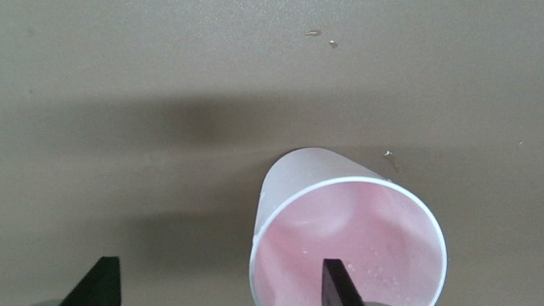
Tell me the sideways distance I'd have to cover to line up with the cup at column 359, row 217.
right by 7.2 centimeters

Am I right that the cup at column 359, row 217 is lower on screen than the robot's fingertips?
no

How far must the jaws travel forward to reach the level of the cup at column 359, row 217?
4.1 centimeters

